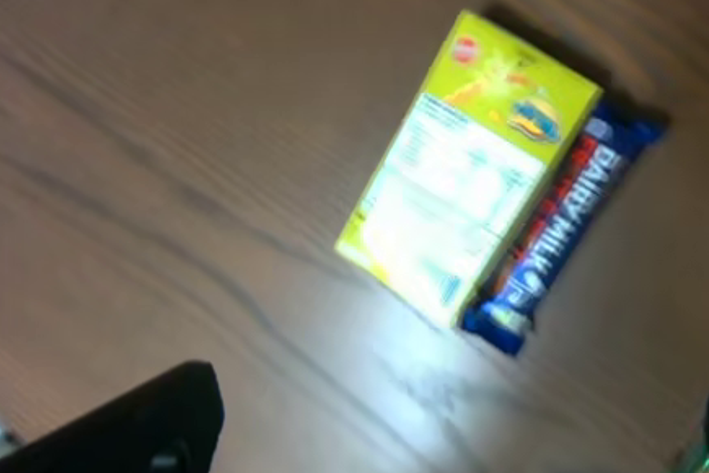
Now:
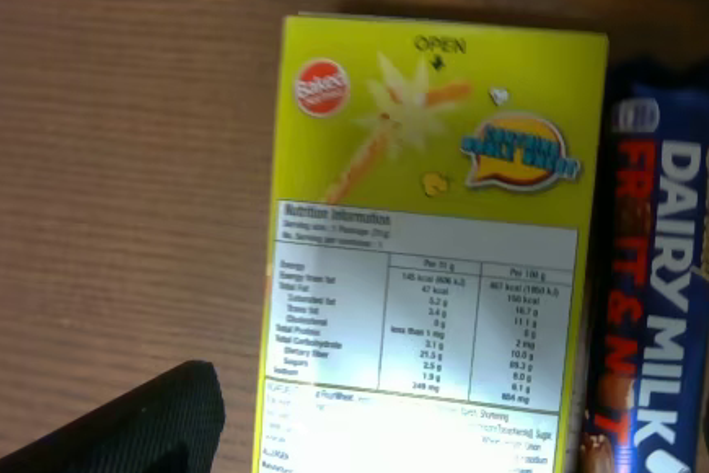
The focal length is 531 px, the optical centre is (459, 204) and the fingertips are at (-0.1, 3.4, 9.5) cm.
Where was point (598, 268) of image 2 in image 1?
[548, 186]
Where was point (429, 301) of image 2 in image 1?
[468, 165]
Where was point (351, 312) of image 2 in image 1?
[434, 154]
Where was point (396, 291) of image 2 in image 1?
[457, 154]
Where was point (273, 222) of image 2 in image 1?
[416, 98]
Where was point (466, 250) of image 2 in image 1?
[494, 151]
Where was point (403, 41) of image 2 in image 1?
[510, 46]
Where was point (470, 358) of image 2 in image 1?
[474, 197]
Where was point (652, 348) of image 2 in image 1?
[551, 229]
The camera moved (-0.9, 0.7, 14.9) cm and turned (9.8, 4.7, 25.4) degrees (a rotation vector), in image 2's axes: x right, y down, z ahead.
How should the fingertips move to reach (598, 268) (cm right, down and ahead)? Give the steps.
In image 1: (548, 186)
Lens distortion: small
Without the rotation = (548, 186) rotated by (-9.8, -4.7, -25.4) degrees = (509, 247)
Disparity in x = 509 − 598 = -89 px
Pixels from centre = 509 − 459 = 50 px
Depth = (focal length × move right − pixels from centre × move ahead) / disparity = (531 × (-0.9) − 50 × 14.9) / (-89) = (-477.9 − 745) / (-89) = -1222.9 / (-89) = 13.7 cm
Right of the camera = (x − centre x) × depth / focal length = (598 − 459) × 13.7 / 531 = 3.6 cm
Down from the camera = (y − centre y) × depth / focal length = (268 − 204) × 13.7 / 531 = 1.7 cm
Offset = (right, down, depth) − fingertips = (3.6, 1.7, 13.7) − (-0.1, 3.4, 9.5) = (3.7, -1.7, 4.2) cm
Between the fingers? no
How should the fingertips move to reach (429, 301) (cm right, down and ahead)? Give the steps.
In image 1: (468, 165)
Lens distortion: small
Without the rotation = (468, 165) rotated by (-9.8, -4.7, -25.4) degrees = (428, 263)
Disparity in y = 263 − 301 = -38 px
Pixels from centre = 263 − 204 = 59 px
Depth = (focal length × move down − pixels from centre × move ahead) / disparity = (531 × 0.7 − 59 × 14.9) / (-38) = (371.7 − 879.1) / (-38) = -507.4 / (-38) = 13.4 cm
Right of the camera = (x − centre x) × depth / focal length = (429 − 459) × 13.4 / 531 = -0.8 cm
Down from the camera = (y − centre y) × depth / focal length = (301 − 204) × 13.4 / 531 = 2.4 cm
Offset = (right, down, depth) − fingertips = (-0.8, 2.4, 13.4) − (-0.1, 3.4, 9.5) = (-0.7, -1.0, 3.9) cm
Between the fingers? no
